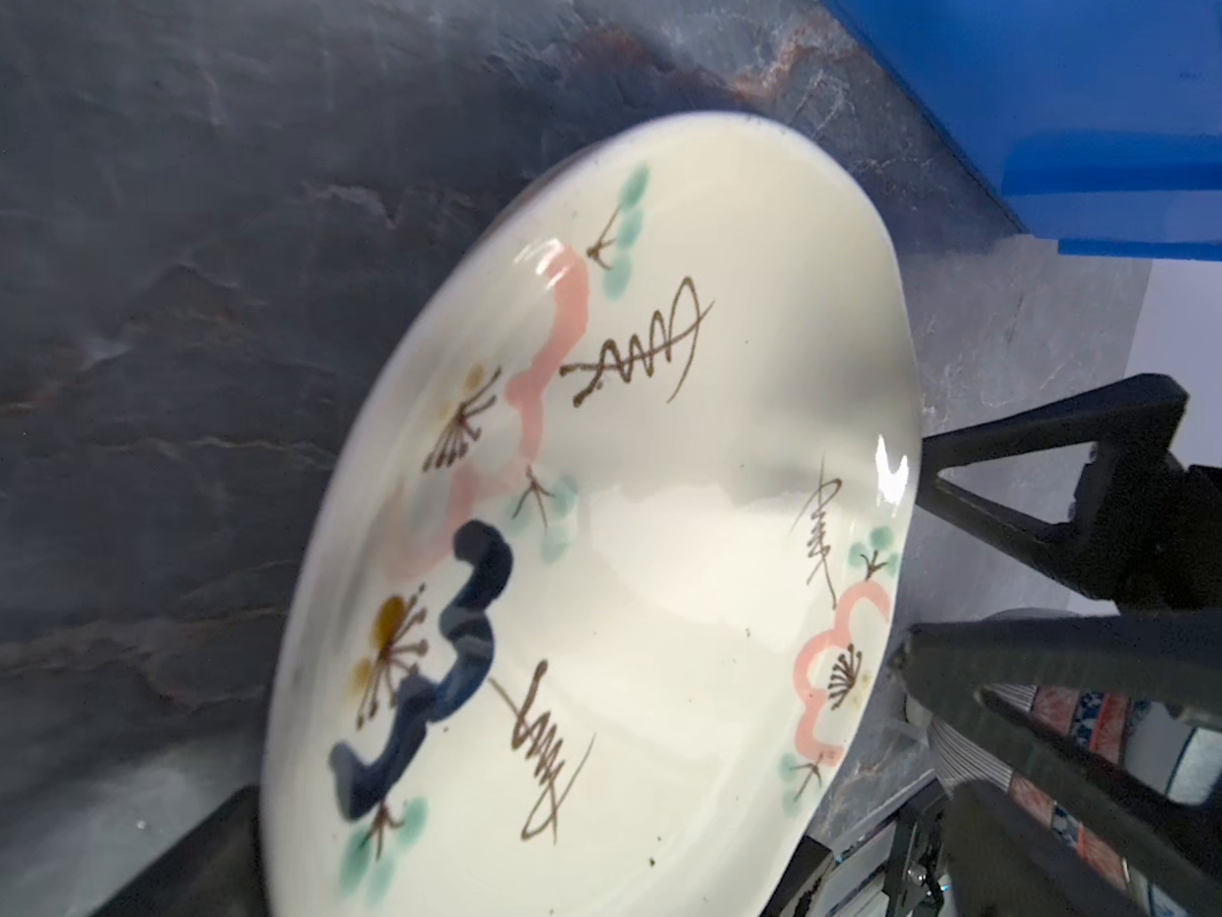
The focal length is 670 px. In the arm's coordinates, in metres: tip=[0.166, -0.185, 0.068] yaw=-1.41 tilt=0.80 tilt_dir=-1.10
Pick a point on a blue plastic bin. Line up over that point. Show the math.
Blue plastic bin: pixel (1107, 14)
Where the gripper would land: (452, 711)
Error right in the image ~ 0.154 m
Error up in the image ~ 0.127 m
Image right, in the arm's axes = (cos(yaw), sin(yaw)) = (cos(-1.41), sin(-1.41)) = (0.160, -0.987)
Image up, in the arm's axes = (-sin(yaw), cos(yaw)) = (0.987, 0.160)
Move = error right * image right + error up * image up = 0.154 * (0.160, -0.987) + 0.127 * (0.987, 0.160) = (0.150, -0.132) m
New position = tip + move = (0.166, -0.185) + (0.150, -0.132) = (0.316, -0.317) m
Length of the move = sqrt(0.150**2 + (-0.132)**2) = 0.200 m
Lined up already (within 0.02 m)? 0.200 >= 0.02, so no
